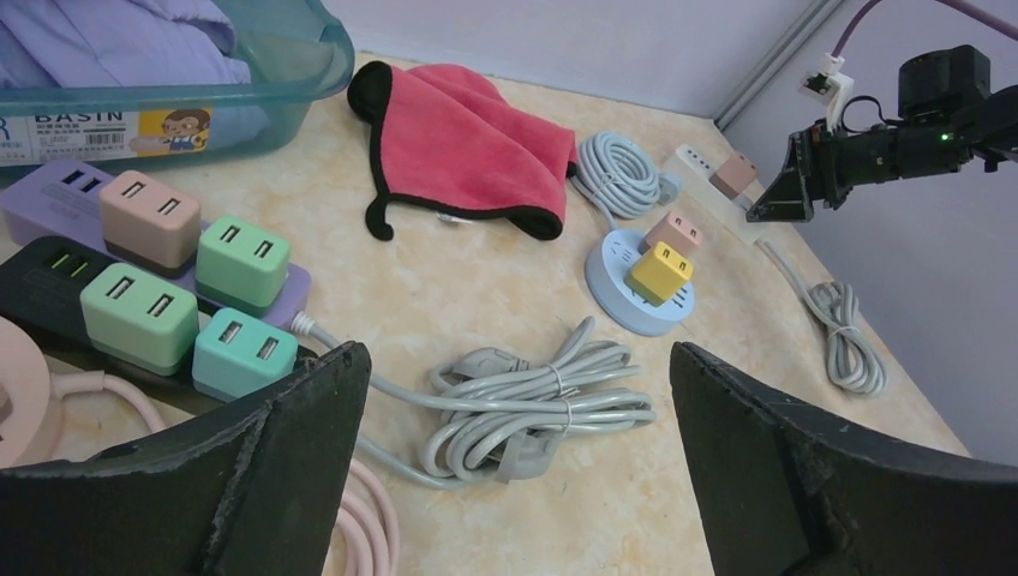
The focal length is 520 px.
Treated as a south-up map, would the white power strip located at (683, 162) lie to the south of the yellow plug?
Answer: Yes
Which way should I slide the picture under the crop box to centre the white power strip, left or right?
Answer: Left
